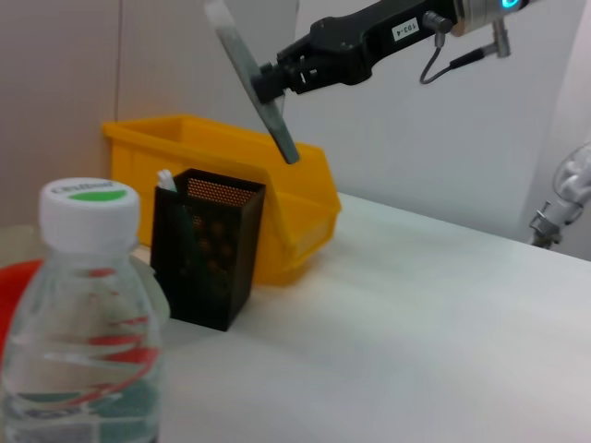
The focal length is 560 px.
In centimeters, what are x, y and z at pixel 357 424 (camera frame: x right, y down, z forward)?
(4.6, 13.4, 37.8)

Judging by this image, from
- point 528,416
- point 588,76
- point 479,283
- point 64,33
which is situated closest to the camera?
point 528,416

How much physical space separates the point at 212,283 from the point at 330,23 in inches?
8.92

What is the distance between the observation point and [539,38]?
2.559 ft

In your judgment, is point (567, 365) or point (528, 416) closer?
point (528, 416)

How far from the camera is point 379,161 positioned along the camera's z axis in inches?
35.57

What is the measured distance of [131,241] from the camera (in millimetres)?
195

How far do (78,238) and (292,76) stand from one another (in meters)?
0.30

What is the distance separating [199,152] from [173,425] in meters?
0.25

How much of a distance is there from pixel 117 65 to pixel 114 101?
1.37 inches

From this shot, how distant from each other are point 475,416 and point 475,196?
0.52m

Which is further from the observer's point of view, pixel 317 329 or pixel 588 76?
pixel 588 76

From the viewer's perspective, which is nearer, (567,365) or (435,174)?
(567,365)

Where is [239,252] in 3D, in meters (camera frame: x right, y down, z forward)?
(-0.039, 0.023, 0.439)

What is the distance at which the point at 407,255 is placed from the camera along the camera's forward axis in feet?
2.28

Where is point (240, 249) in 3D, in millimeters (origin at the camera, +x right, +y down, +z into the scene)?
(-38, 20, 440)

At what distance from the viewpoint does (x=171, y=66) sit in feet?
2.06

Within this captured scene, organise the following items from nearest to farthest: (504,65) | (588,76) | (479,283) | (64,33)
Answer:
(64,33) < (479,283) < (504,65) < (588,76)

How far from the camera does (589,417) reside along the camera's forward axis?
0.43m

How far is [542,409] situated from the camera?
0.43m

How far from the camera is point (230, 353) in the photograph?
0.43 metres

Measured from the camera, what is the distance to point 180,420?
354 millimetres

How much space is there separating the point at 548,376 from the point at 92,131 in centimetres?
46.5
